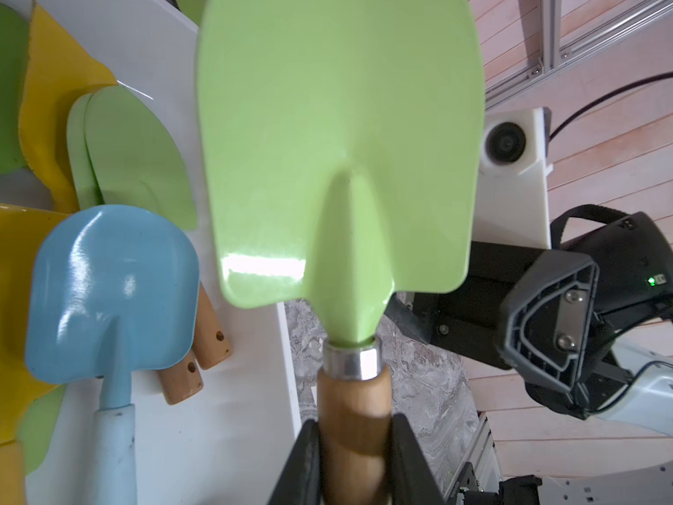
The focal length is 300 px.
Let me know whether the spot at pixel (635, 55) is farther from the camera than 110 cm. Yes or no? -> no
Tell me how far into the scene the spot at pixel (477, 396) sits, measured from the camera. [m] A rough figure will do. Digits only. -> 0.74
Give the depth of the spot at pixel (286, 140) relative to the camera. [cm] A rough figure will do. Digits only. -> 6
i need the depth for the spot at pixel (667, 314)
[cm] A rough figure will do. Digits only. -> 17
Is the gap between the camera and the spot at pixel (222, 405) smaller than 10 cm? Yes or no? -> no
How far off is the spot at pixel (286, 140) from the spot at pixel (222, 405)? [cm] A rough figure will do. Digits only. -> 22
